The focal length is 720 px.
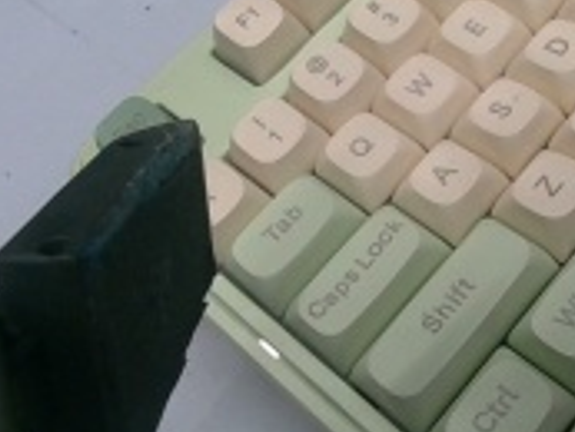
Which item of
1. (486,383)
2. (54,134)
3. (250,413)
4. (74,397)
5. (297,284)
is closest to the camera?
(74,397)

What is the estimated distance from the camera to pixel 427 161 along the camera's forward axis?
145 millimetres

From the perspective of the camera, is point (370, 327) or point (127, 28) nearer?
point (370, 327)

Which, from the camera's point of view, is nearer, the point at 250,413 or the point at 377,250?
the point at 377,250

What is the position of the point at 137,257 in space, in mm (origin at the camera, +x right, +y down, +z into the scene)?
(-17, 5, 86)

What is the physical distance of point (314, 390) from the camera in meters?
0.14

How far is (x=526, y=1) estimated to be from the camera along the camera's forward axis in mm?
154

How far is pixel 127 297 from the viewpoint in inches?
3.29

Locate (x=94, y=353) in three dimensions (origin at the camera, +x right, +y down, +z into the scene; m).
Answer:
(-0.019, 0.014, 0.079)

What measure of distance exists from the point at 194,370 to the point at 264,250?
1.83 inches

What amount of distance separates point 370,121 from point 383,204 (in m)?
0.02

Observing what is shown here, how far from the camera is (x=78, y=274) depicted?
0.249 feet

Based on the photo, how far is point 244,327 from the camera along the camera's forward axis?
0.15 meters

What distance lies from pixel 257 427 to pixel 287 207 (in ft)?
0.17

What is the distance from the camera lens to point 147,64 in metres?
0.24

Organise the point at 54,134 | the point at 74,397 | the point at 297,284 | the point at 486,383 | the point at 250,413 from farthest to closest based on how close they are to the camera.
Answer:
the point at 54,134 > the point at 250,413 > the point at 297,284 > the point at 486,383 > the point at 74,397

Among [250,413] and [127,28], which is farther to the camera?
[127,28]

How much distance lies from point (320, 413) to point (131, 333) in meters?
0.06

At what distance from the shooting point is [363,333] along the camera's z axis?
0.441 ft

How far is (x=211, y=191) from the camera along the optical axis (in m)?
0.16

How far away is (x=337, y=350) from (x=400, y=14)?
0.08 metres

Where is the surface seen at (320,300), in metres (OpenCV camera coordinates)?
(0.007, 0.016, 0.138)

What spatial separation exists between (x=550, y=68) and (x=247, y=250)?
0.238 ft
